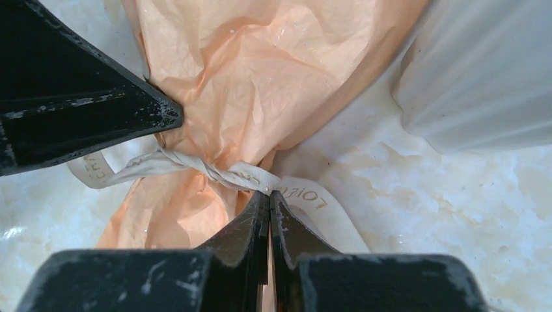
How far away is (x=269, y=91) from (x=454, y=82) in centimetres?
7.6

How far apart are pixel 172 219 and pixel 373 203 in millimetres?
125

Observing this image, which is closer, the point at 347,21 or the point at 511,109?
the point at 511,109

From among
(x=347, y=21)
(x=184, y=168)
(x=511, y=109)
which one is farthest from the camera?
(x=184, y=168)

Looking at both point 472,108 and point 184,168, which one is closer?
point 472,108

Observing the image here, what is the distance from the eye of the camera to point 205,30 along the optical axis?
0.437 feet

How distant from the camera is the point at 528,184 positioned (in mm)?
171

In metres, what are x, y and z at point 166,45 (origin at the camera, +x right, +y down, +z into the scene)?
(-0.055, -0.056, 0.140)

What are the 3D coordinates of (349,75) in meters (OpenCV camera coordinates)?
(0.034, -0.038, 0.130)

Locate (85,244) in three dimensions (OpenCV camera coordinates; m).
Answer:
(-0.152, 0.069, 0.222)

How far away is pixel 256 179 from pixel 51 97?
0.312 ft

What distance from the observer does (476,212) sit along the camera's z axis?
175mm

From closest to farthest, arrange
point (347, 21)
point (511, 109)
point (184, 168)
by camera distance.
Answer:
1. point (511, 109)
2. point (347, 21)
3. point (184, 168)

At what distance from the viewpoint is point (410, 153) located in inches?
7.26

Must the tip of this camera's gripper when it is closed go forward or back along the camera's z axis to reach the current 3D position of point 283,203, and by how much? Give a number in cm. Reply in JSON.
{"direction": "back", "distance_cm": 2.8}

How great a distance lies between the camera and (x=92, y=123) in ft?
0.43

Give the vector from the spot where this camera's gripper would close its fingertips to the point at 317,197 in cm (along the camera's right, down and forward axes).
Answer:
(3.1, 0.6, 3.6)

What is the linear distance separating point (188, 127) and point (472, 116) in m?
0.14

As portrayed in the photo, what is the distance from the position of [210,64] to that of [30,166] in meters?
0.09

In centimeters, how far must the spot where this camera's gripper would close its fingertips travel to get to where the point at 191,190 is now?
4.3

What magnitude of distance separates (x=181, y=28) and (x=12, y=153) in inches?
3.46

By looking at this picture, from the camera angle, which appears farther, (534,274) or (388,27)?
(534,274)

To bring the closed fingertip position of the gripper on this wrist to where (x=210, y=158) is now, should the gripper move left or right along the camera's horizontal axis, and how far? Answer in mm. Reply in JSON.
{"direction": "left", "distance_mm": 31}

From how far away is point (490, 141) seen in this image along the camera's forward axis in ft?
0.41

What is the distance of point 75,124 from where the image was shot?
126 millimetres

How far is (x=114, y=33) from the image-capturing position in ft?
0.75

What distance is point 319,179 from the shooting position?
0.635ft
